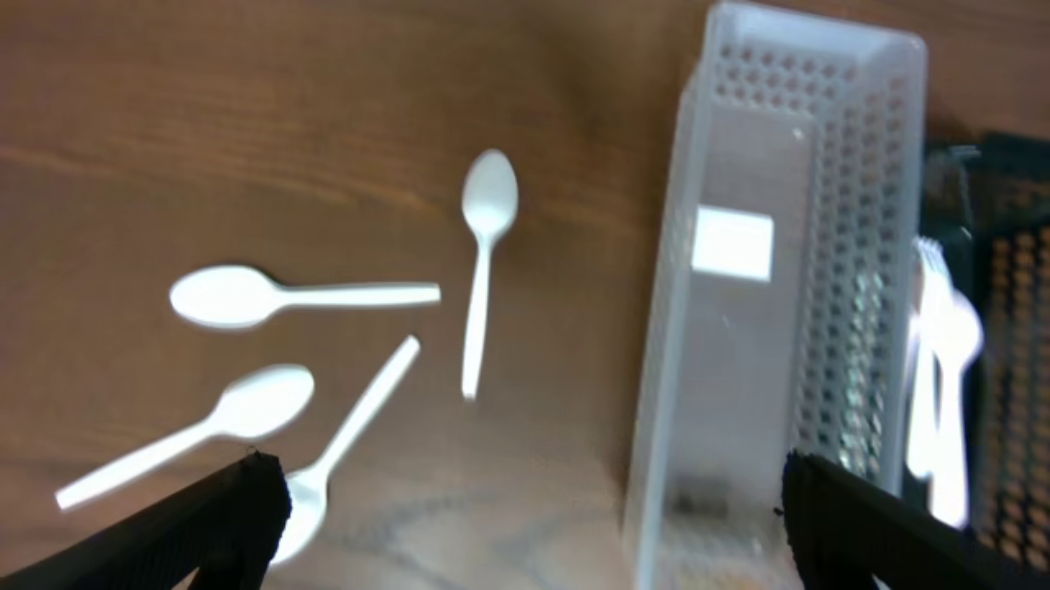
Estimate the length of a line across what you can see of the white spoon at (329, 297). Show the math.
Actual span ≈ 17.8 cm
Endpoints: (169, 297), (438, 297)
Span in the image = 438 − 169 = 269 px
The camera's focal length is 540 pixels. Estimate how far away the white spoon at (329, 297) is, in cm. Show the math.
Distance = focal length × actual span ÷ span in the image = 540 × 17.8 ÷ 269 = 35.7 cm
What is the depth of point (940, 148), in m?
0.34
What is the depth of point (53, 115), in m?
0.36
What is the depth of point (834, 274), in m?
0.34
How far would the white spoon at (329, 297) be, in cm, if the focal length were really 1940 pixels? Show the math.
Distance = focal length × actual span ÷ span in the image = 1940 × 17.8 ÷ 269 = 128.4 cm
